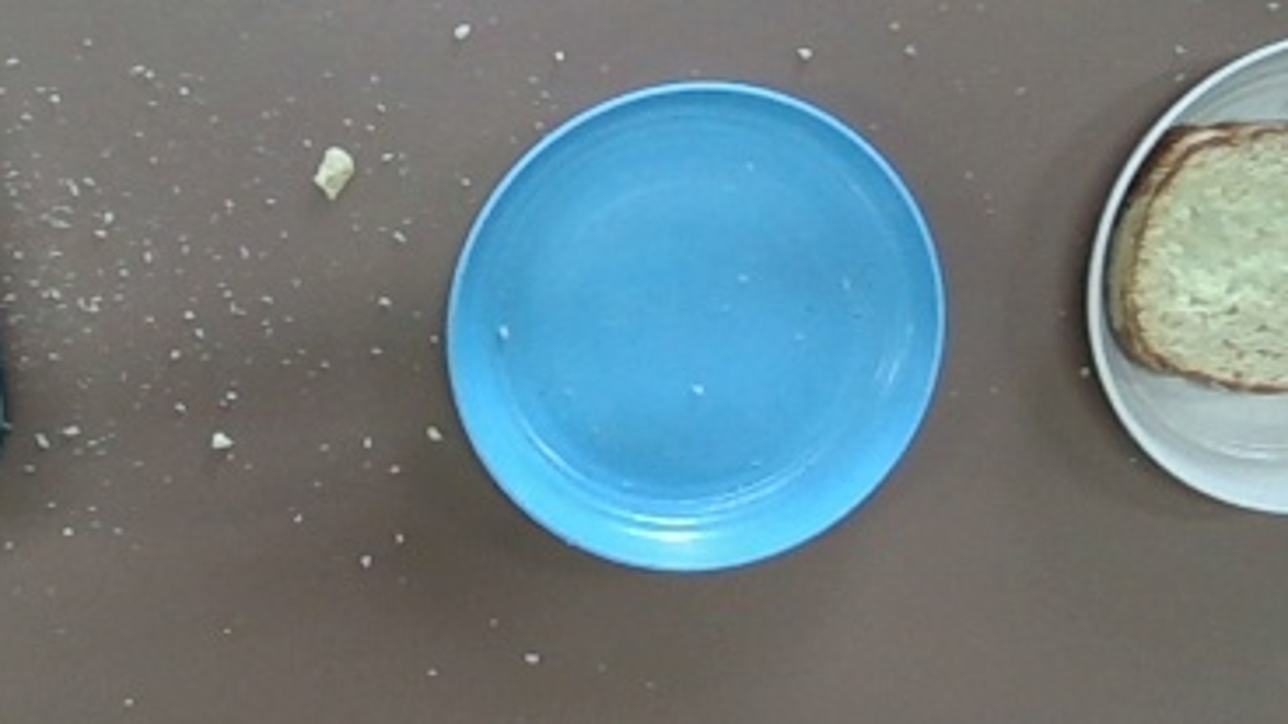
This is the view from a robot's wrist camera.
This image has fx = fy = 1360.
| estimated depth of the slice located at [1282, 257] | 54 cm |
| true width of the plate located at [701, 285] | 20 cm |
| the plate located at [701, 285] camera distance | 55 cm |
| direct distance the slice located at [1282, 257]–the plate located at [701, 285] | 23 cm |
